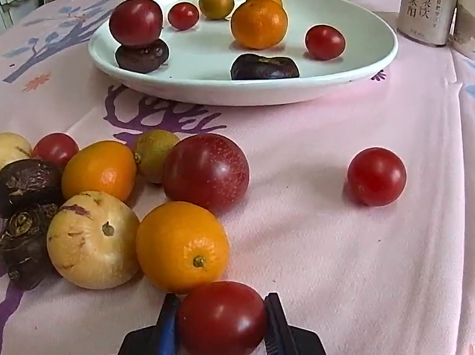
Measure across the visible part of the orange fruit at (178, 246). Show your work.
Physical span: about 3.3 cm
Endpoints: (139, 264), (222, 227)
Span in the image = sqrt((222 - 139)^2 + (264 - 227)^2) = 91 px
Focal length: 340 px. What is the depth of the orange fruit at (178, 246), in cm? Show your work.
Distance = focal length * physical span / span in the image = 340 * 3.3 / 91 = 12.3 cm
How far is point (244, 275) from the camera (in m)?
0.139
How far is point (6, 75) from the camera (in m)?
0.296
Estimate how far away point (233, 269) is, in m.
0.141
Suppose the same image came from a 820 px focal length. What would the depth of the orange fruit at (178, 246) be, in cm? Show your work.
Distance = focal length * physical span / span in the image = 820 * 3.3 / 91 = 29.7 cm
